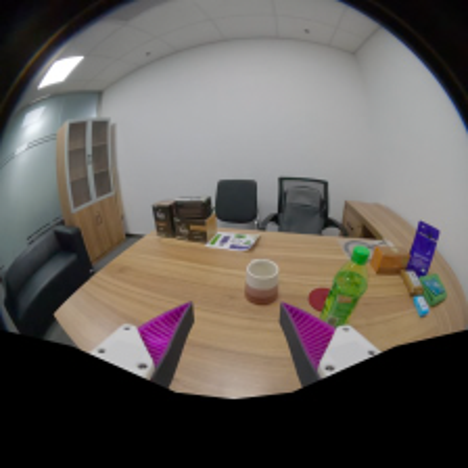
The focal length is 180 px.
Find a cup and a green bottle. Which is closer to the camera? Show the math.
Cup: at (260, 281), depth ~ 38.1 cm
Green bottle: at (349, 283), depth ~ 22.8 cm
Compare the depths: 22.8 < 38.1
Closer to the camera: green bottle
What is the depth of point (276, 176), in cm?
163.0
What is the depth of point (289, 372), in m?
0.24
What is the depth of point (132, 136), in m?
1.77
